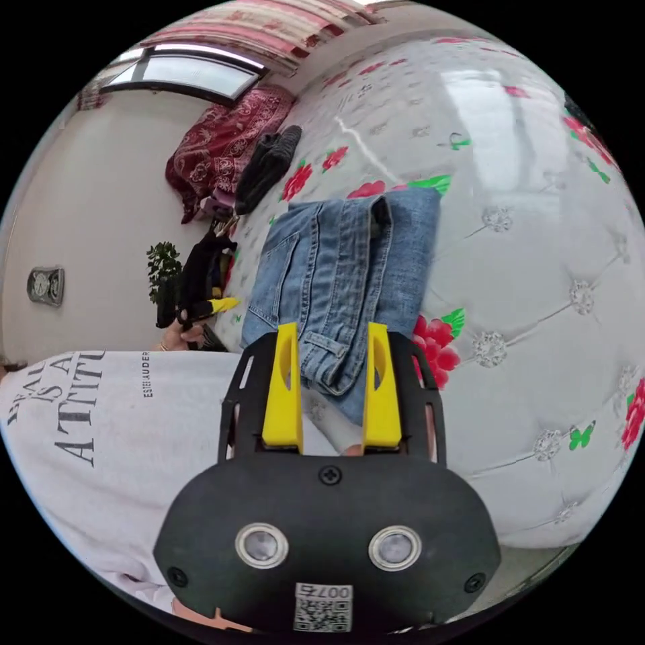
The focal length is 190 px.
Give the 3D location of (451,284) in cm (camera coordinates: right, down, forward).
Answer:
(13.5, -4.8, 17.1)

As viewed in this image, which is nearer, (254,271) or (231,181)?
(254,271)

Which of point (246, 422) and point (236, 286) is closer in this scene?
point (246, 422)

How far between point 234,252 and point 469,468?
1049 mm

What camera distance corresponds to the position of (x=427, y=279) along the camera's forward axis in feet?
0.63

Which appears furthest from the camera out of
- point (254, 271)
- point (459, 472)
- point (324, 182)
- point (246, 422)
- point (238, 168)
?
point (238, 168)

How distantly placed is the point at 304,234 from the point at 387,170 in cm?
18.4

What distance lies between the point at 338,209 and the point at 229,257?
811mm

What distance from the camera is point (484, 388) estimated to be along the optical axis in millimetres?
136

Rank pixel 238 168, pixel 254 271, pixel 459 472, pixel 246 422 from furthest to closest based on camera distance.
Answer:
pixel 238 168, pixel 254 271, pixel 459 472, pixel 246 422

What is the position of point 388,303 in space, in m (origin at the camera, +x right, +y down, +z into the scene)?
(0.071, -0.028, 0.198)

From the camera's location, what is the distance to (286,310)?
0.29 m

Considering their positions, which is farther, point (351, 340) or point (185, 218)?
point (185, 218)

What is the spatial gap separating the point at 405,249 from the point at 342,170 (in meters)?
0.30

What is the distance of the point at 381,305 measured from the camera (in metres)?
0.20

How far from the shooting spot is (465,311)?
15.9 cm

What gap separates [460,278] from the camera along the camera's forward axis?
16.4 centimetres

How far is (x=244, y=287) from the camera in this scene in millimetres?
647

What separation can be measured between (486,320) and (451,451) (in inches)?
5.38

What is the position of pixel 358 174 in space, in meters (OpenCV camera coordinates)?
(0.067, -0.300, 0.291)

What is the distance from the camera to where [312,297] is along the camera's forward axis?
25.3 cm

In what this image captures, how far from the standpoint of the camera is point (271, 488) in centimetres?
4.0

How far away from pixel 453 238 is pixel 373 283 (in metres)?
0.11
